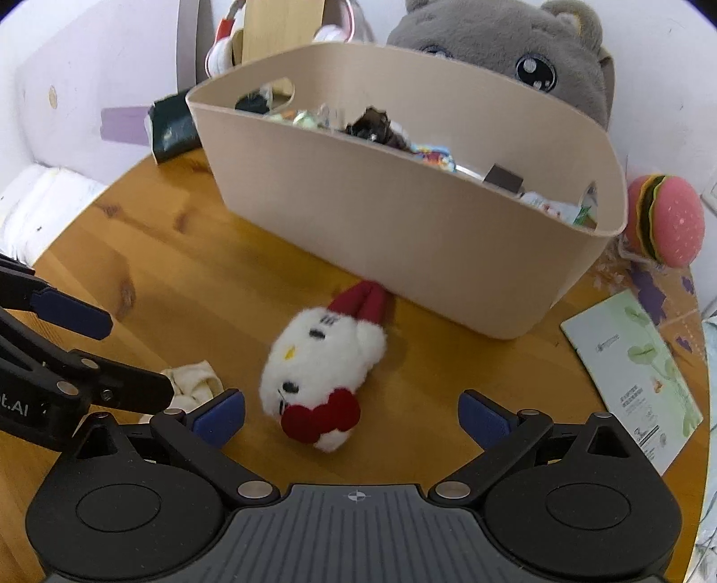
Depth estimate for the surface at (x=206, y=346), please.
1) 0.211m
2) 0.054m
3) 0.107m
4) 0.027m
1)

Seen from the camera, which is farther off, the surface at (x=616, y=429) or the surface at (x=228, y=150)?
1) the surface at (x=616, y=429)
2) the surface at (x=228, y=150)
2)

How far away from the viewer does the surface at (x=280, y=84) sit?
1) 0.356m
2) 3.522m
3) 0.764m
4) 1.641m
1)

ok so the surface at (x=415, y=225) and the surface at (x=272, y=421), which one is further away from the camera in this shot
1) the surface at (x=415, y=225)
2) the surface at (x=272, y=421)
2)

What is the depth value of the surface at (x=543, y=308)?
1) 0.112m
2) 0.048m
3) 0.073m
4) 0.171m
4)

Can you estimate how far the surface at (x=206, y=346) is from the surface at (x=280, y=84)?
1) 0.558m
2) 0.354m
2)

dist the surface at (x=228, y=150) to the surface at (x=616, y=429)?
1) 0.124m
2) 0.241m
2)

